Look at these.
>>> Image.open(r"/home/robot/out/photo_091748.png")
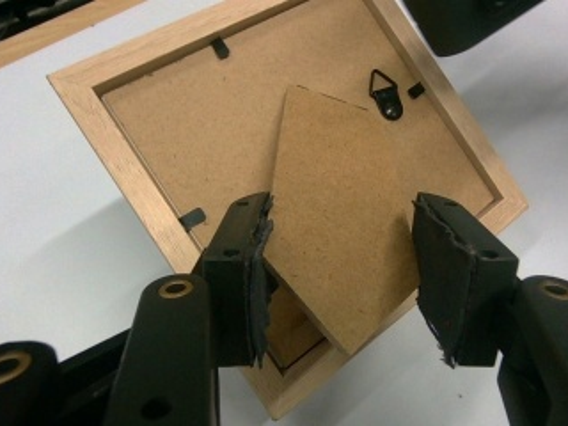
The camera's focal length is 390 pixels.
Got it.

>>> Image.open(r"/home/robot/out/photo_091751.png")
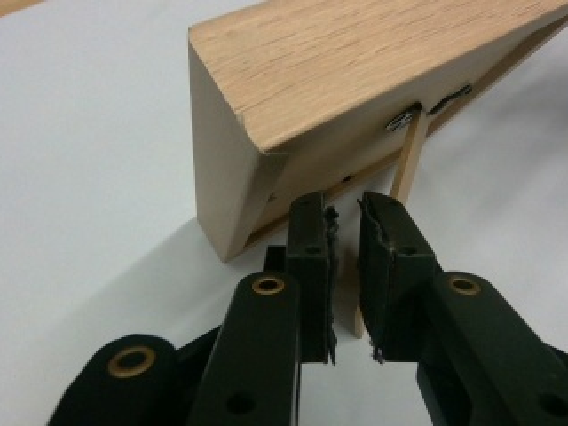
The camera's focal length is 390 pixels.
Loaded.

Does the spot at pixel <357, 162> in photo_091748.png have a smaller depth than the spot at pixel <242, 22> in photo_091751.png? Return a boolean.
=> False
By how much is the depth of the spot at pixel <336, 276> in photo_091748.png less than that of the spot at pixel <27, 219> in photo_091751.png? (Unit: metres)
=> 0.111
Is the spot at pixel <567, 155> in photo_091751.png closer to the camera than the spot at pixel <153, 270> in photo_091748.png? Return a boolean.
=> False
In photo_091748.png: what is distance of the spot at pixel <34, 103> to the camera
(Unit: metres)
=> 0.262
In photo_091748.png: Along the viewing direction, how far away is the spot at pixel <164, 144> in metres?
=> 0.112
